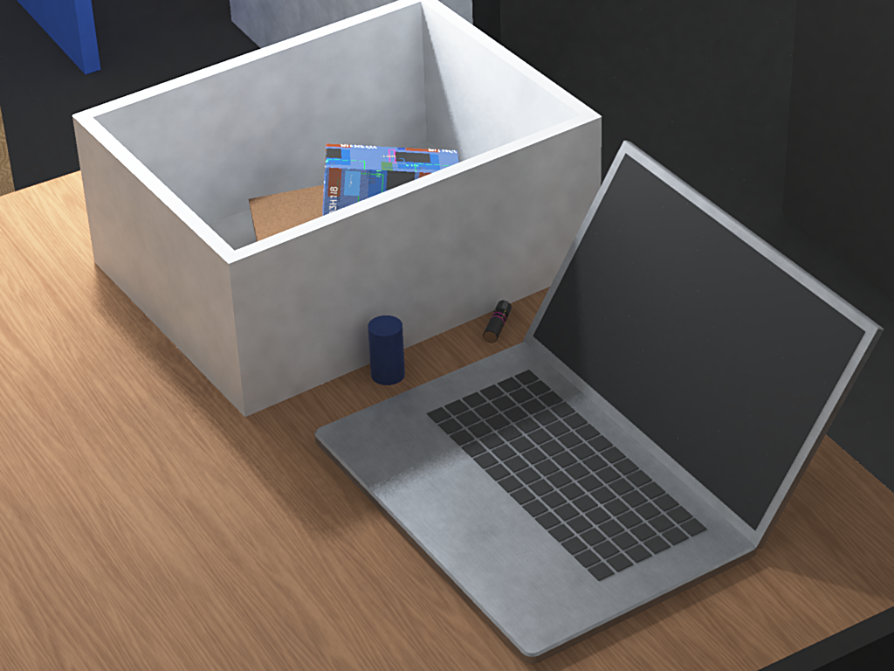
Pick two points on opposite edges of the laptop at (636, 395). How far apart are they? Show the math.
Actual size: about 39.1 cm
Edge pixels: (445, 578), (784, 255)
Size in the image = sqrt((784 - 445)^2 + (578 - 255)^2) = 468 px
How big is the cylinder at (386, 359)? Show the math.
Actual size: about 6.4 cm
Edge pixels: (384, 315), (388, 384)
Size in the image = sqrt((388 - 384)^2 + (384 - 315)^2) = 69 px
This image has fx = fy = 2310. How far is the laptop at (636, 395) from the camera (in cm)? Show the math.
Distance = focal length * actual size / size in the image = 2310 * 39.1 / 468 = 193.0 cm
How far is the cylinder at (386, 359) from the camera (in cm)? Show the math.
Distance = focal length * actual size / size in the image = 2310 * 6.4 / 69 = 214.3 cm
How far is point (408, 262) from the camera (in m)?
2.106
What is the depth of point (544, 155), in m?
2.138
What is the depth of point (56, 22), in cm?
441.9
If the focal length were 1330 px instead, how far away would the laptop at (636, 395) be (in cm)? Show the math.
Distance = focal length * actual size / size in the image = 1330 * 39.1 / 468 = 111.1 cm
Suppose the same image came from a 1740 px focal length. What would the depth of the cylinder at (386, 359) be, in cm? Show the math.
Distance = focal length * actual size / size in the image = 1740 * 6.4 / 69 = 161.4 cm
